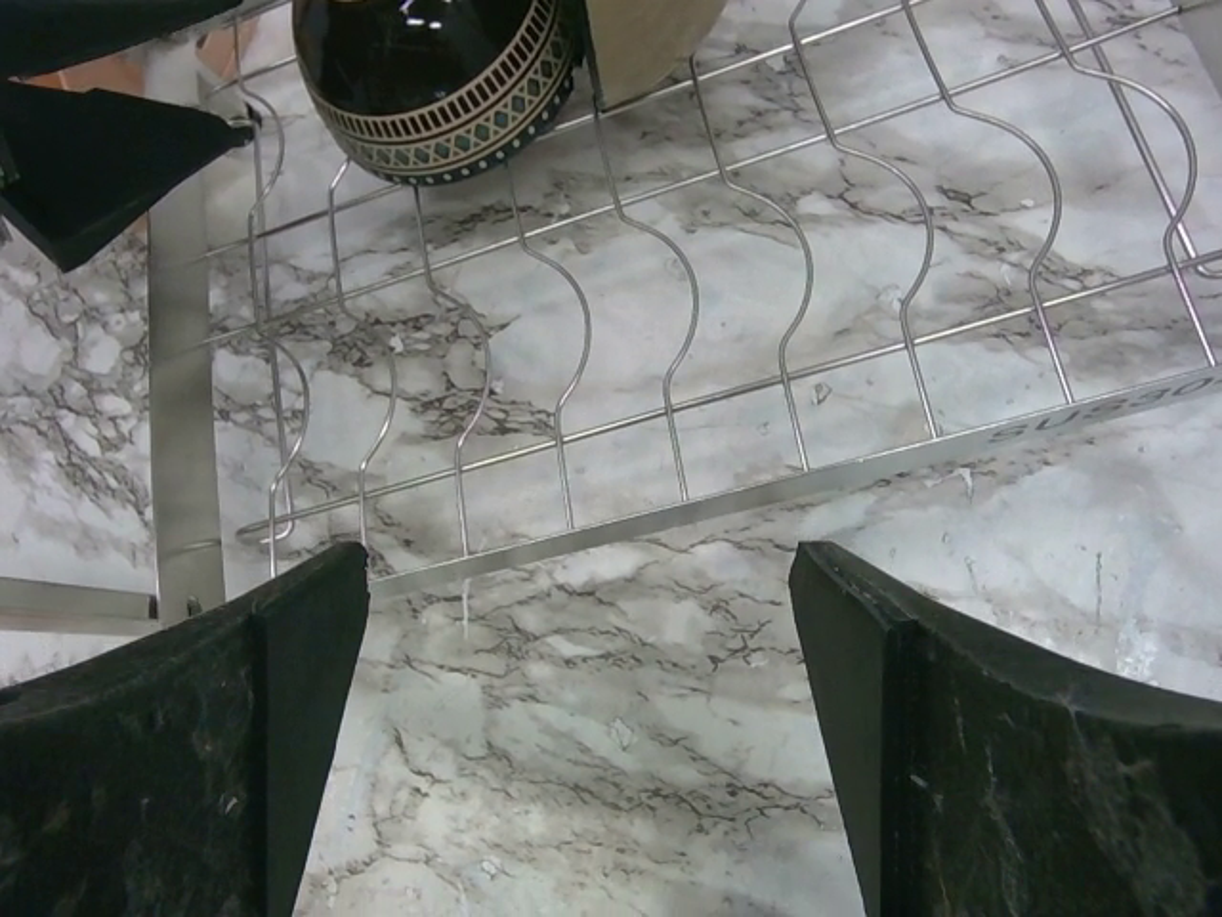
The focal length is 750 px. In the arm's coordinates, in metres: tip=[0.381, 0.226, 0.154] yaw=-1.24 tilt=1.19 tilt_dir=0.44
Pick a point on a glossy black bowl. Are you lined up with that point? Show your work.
Glossy black bowl: at (430, 90)
Spot straight below the gripper: (693, 614)
Error right in the picture ≈ -0.067 m
Error up in the picture ≈ 0.170 m
Picture right, in the arm's axes = (cos(yaw), sin(yaw)) = (cos(-1.24), sin(-1.24)) = (0.325, -0.946)
Picture up, in the arm's axes = (-sin(yaw), cos(yaw)) = (0.946, 0.325)
Move = error right * picture right + error up * picture up = -0.067 * (0.325, -0.946) + 0.170 * (0.946, 0.325) = (0.139, 0.119) m
Goal = tip + move = (0.381, 0.226) + (0.139, 0.119) = (0.520, 0.345) m
Distance to move = sqrt(0.139^2 + 0.119^2) = 0.183 m
Lined up (within 0.02 m)? 0.183 >= 0.02, so no
